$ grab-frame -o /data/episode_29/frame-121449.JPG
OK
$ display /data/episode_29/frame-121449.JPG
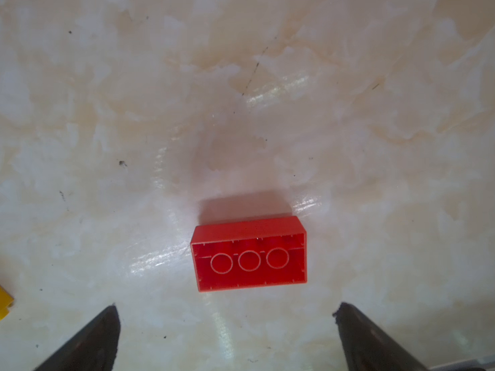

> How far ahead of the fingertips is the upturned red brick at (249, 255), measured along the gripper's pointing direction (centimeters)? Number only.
4.0
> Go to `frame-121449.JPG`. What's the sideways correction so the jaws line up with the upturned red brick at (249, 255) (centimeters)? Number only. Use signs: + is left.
-1.3
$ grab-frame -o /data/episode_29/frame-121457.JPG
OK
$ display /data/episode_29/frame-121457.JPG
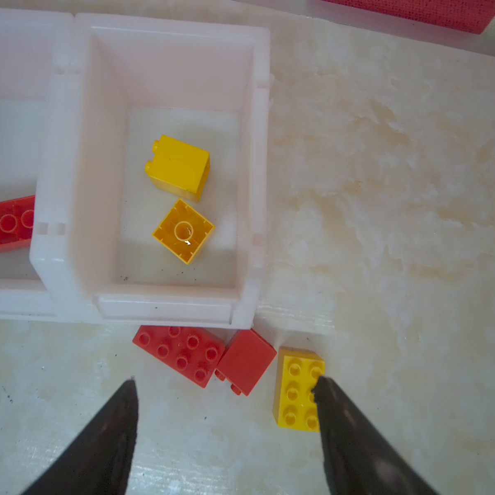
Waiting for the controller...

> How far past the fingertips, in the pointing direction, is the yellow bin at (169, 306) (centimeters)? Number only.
8.8
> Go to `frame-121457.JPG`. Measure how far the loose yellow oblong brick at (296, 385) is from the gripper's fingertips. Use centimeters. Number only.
13.6
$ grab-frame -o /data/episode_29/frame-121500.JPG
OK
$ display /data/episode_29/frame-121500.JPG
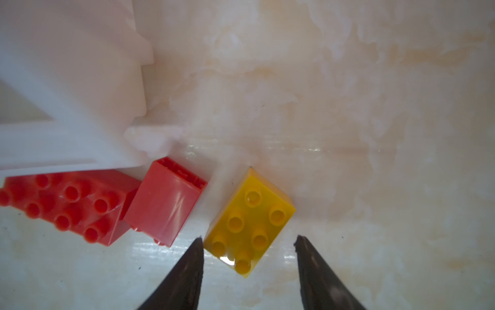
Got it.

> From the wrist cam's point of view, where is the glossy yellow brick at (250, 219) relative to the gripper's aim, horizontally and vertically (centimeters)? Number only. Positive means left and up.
[-0.1, +1.3]
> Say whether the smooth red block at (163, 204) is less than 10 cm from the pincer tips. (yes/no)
yes
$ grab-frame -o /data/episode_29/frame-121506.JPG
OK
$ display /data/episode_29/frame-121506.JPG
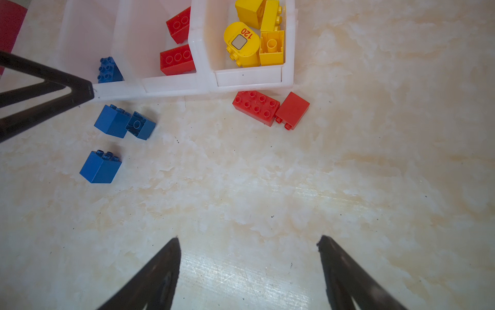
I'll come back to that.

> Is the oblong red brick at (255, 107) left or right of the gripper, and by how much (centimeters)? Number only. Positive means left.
-0.9
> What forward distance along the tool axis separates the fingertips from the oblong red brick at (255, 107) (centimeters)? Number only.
18.4
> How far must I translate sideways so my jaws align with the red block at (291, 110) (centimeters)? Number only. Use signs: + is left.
-5.9
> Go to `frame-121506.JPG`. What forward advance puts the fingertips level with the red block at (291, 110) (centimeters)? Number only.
17.8
